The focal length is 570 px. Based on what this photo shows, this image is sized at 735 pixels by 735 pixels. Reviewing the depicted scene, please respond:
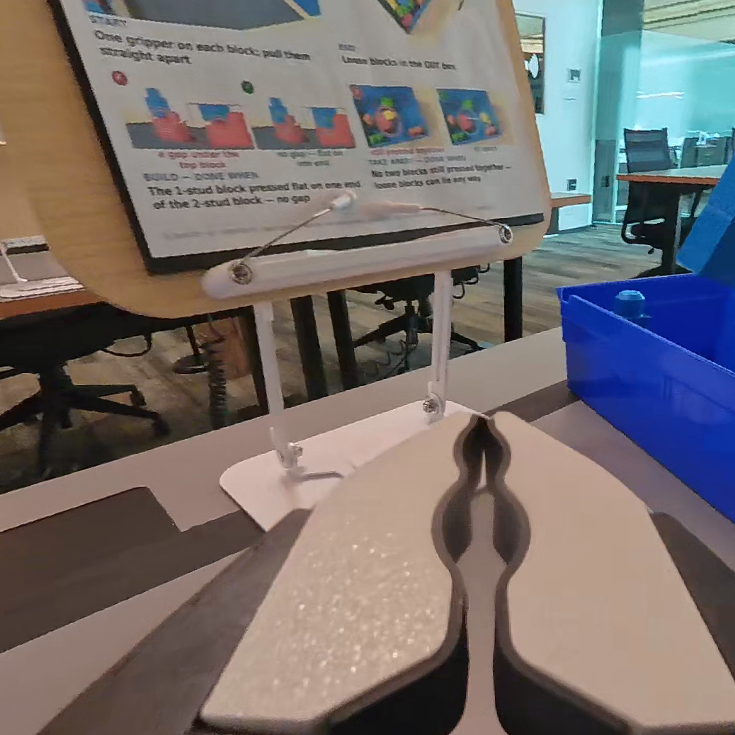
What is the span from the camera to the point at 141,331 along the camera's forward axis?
1.685 meters

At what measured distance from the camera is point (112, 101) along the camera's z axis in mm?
339

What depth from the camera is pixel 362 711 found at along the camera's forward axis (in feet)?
0.197

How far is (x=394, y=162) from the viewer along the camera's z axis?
1.326ft

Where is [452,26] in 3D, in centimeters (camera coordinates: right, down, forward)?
(6.7, -23.0, 43.6)

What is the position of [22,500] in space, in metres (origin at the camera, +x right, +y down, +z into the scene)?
(-0.250, 0.108, 0.484)

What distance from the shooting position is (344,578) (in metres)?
0.080

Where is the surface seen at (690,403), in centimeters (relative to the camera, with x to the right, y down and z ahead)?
(21.8, 2.4, 34.8)

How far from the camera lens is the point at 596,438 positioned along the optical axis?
0.456 metres

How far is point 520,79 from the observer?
1.497ft

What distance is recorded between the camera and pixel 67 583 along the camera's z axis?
0.374 m

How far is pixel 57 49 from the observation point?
335 millimetres
